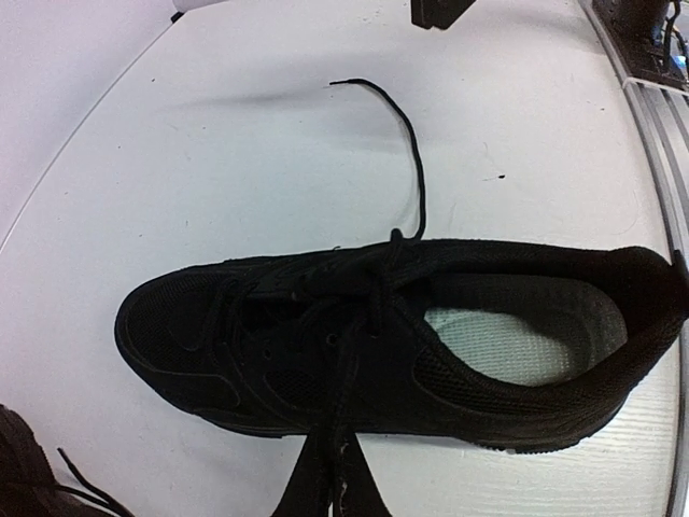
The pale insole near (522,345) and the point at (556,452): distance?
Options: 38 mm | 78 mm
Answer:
78 mm
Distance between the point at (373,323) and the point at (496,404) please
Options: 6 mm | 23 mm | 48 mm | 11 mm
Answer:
48 mm
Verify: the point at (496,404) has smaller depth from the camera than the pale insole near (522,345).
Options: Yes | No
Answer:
Yes
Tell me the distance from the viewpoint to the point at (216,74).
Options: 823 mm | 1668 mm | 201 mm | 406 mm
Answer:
406 mm
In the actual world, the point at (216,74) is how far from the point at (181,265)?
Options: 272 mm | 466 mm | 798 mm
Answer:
272 mm
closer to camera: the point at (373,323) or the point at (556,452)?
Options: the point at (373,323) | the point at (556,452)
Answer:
the point at (373,323)
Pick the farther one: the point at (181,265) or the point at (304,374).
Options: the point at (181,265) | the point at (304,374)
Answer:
the point at (181,265)
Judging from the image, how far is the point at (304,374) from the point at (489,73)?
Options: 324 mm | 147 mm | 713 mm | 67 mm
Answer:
324 mm
